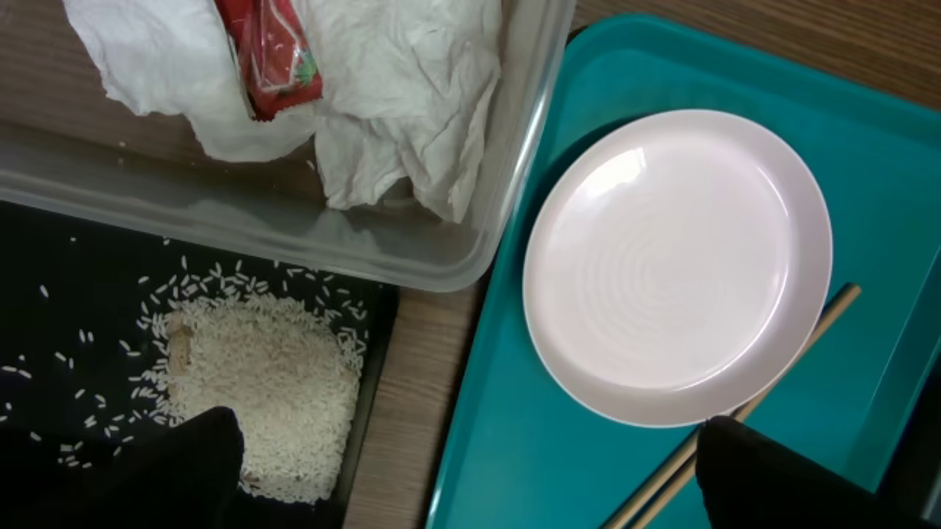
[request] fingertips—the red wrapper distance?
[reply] roughly 19.2cm
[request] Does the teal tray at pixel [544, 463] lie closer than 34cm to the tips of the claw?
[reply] yes
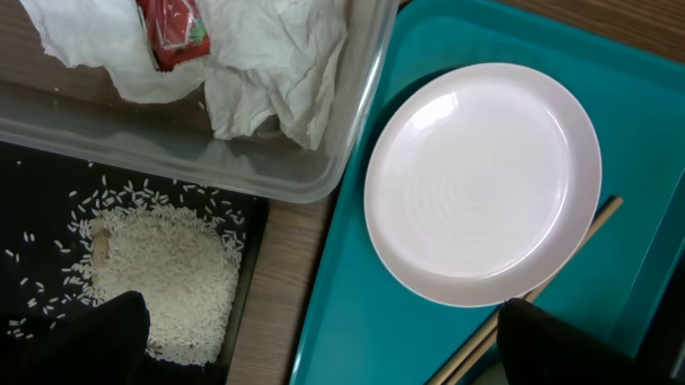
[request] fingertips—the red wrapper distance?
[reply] roughly 19.4cm
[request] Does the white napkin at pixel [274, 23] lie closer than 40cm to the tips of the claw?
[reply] yes
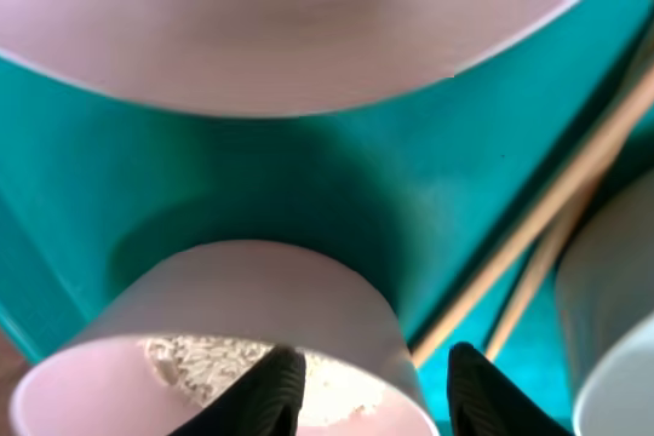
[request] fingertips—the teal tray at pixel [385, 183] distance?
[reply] roughly 4.7cm
